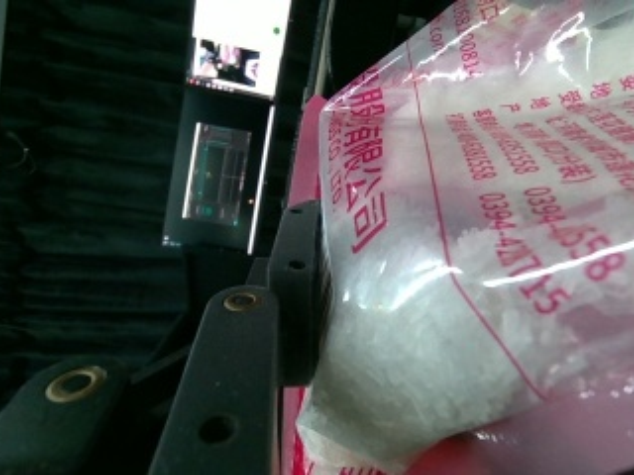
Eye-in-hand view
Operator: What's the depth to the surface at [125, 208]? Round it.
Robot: 7 feet or so.
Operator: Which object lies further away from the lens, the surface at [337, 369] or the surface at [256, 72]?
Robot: My answer is the surface at [256, 72].
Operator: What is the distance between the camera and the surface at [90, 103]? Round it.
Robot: 7 feet.
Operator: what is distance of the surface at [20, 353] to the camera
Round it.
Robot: About 7 feet.
